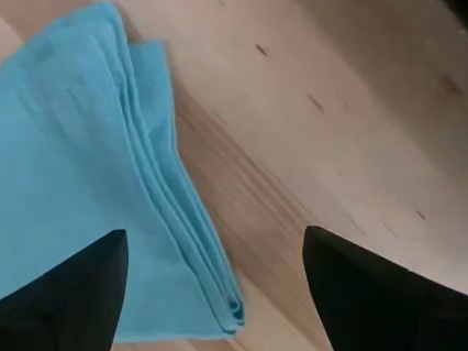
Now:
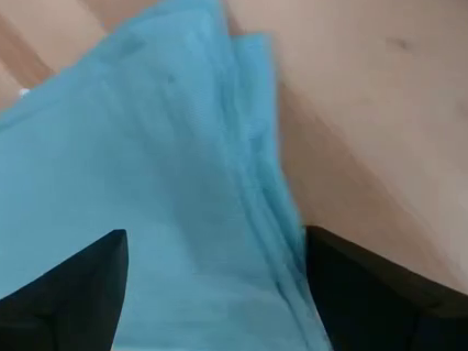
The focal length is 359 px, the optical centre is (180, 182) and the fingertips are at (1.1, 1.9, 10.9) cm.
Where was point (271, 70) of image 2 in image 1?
[167, 72]
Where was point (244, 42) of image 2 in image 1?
[143, 49]
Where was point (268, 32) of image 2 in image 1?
[162, 40]
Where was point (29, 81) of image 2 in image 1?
out of view
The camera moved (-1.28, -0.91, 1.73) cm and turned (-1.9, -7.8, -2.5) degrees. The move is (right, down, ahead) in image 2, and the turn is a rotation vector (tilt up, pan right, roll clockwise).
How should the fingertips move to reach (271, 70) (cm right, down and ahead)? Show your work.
In image 1: (167, 72)
Lens distortion: small
Without the rotation = (167, 72) rotated by (1.9, 7.8, 2.5) degrees = (221, 59)
Shift in x = 221 - 271 = -50 px
Pixels from centre = 221 - 180 = 41 px
Depth = (focal length * move right - pixels from centre * move ahead) / shift = (359 * (-1.28) - 41 * 1.73) / (-50) = (-459.52 - 70.93) / (-50) = -530.45 / (-50) = 10.6 cm
Right of the camera = (x - centre x) * depth / focal length = (271 - 180) * 10.6 / 359 = 2.7 cm
Down from the camera = (y - centre y) * depth / focal length = (70 - 182) * 10.6 / 359 = -3.3 cm
From the fingertips = (right, down, depth) - fingertips = (2.7, -3.3, 10.6) - (1.1, 1.9, 10.9) = (1.6, -5.2, -0.3) cm
If I closed now, would that point be between the fingertips? no
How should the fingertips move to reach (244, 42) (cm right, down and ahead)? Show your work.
In image 1: (143, 49)
Lens distortion: small
Without the rotation = (143, 49) rotated by (1.9, 7.8, 2.5) degrees = (198, 35)
Shift in x = 198 - 244 = -46 px
Pixels from centre = 198 - 180 = 18 px
Depth = (focal length * move right - pixels from centre * move ahead) / shift = (359 * (-1.28) - 18 * 1.73) / (-46) = (-459.52 - 31.14) / (-46) = -490.66 / (-46) = 10.7 cm
Right of the camera = (x - centre x) * depth / focal length = (244 - 180) * 10.7 / 359 = 1.9 cm
Down from the camera = (y - centre y) * depth / focal length = (42 - 182) * 10.7 / 359 = -4.2 cm
From the fingertips = (right, down, depth) - fingertips = (1.9, -4.2, 10.7) - (1.1, 1.9, 10.9) = (0.8, -6.1, -0.2) cm
If I closed now, would that point be between the fingertips? no
